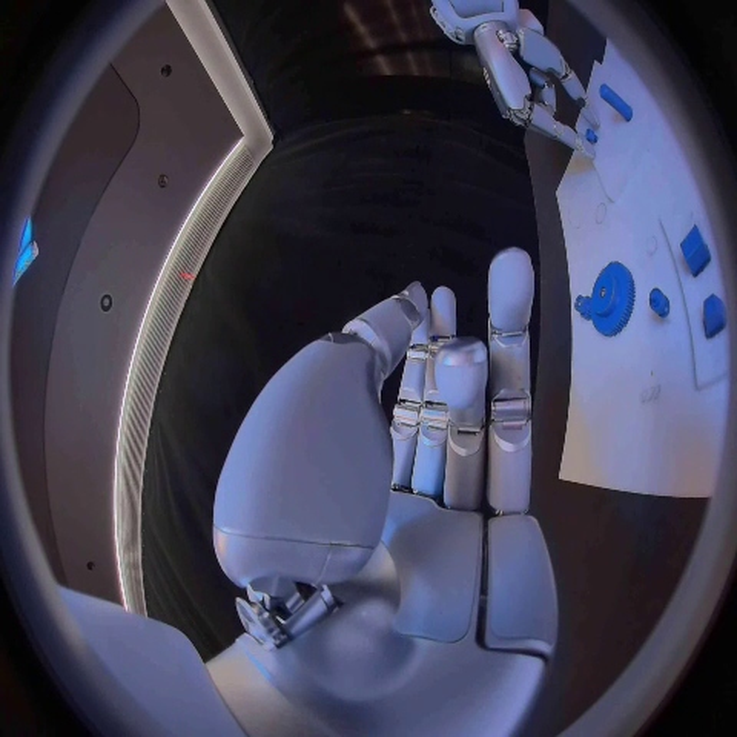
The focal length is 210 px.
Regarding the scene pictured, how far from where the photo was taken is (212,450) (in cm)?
68.5

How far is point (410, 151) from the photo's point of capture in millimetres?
730

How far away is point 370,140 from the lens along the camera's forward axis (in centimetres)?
80.8

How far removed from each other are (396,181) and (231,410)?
3.203 feet

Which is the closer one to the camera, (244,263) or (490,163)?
(490,163)

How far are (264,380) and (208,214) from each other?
41.81 inches

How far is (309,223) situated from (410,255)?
0.461 m

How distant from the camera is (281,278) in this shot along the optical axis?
2.493ft

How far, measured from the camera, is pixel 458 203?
635 mm

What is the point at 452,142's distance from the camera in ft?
2.241

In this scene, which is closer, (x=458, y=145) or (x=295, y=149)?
(x=458, y=145)

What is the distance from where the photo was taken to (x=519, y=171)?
1.926 feet

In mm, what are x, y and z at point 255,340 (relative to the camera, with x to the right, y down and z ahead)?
(-444, -92, 732)

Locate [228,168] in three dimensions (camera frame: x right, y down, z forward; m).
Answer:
(-0.937, -1.056, 0.932)

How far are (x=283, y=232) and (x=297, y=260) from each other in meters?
0.186

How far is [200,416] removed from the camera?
2.410 ft

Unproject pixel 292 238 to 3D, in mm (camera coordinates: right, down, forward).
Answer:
(-337, -448, 794)

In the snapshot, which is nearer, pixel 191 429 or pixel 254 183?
pixel 191 429

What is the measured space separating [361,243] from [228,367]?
2.157 ft

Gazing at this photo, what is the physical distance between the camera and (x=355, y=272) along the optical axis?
0.683 m

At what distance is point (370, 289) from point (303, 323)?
0.811 feet
